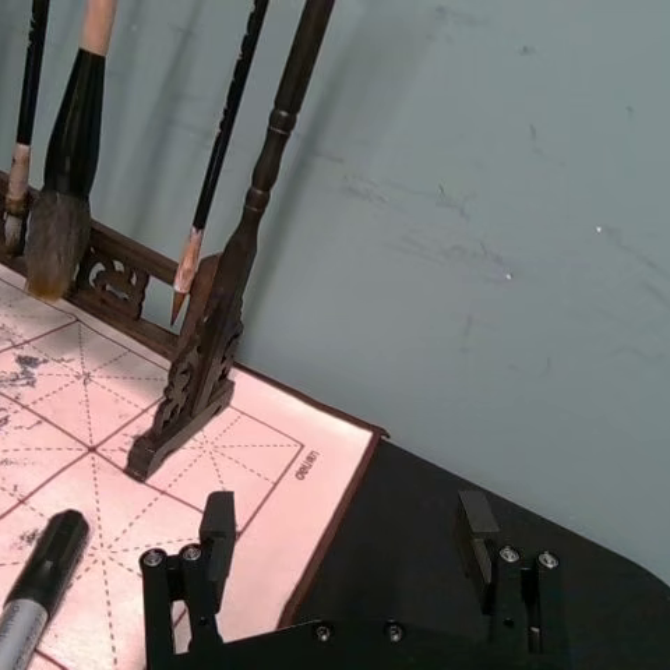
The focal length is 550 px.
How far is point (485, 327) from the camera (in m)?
0.39
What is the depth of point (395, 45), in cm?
34.6
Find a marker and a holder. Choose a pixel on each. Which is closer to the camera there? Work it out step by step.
Marker: pixel (34, 599), depth ≈ 21.4 cm
Holder: pixel (117, 268), depth ≈ 33.0 cm
Comparison: 21.4 < 33.0
Closer to the camera: marker
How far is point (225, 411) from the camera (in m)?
0.38
